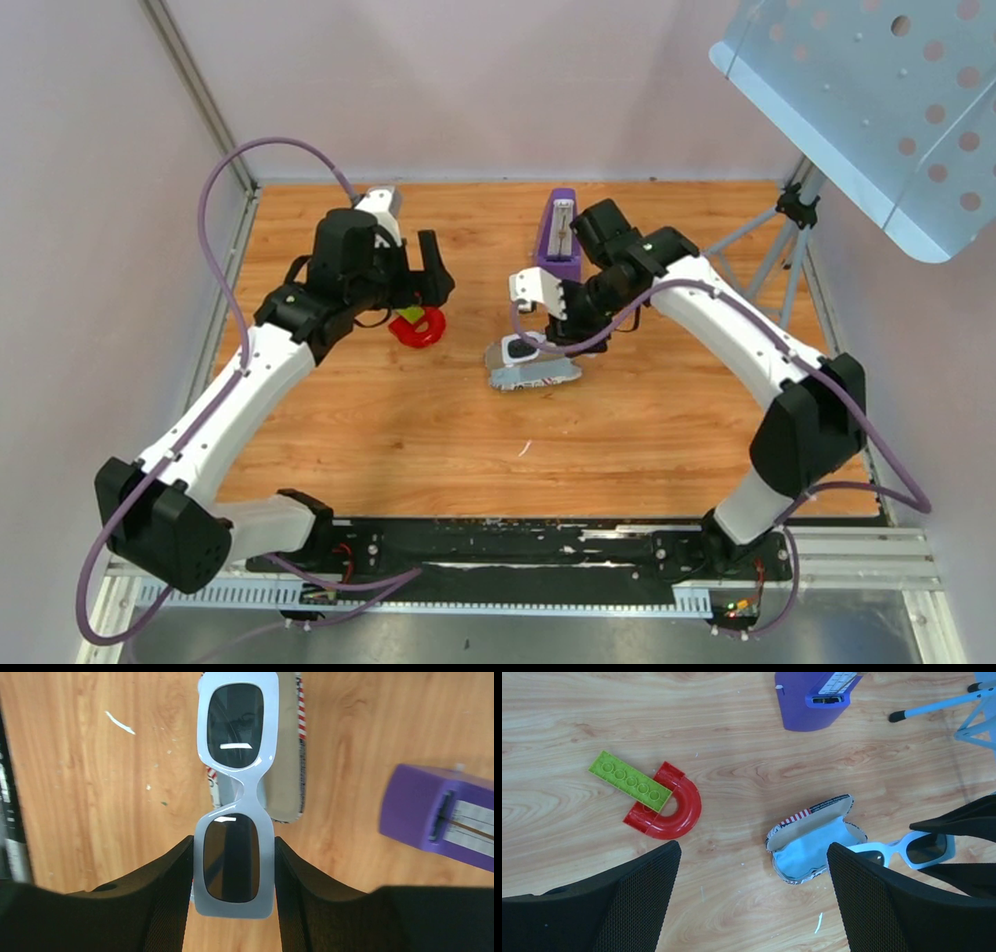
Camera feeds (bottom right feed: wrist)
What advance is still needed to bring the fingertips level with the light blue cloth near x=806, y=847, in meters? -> 0.134 m.
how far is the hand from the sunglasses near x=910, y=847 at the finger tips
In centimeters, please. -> 20.9 cm.
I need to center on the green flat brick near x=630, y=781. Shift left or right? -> Left.
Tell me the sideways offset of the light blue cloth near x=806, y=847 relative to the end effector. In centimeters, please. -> Right by 8.0 cm.
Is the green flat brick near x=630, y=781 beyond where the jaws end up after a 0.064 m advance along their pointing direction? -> Yes.
